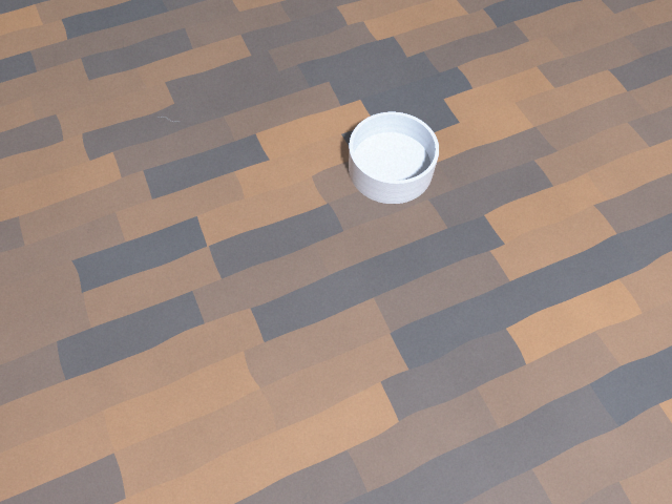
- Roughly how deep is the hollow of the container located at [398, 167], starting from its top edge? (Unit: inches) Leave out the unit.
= 0.5
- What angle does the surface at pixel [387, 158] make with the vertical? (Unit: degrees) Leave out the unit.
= 90
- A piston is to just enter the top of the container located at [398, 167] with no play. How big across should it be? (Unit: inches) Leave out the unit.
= 1.5
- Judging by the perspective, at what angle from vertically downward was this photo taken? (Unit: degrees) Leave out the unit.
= 28
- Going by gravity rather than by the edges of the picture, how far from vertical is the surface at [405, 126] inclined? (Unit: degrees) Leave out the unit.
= 1
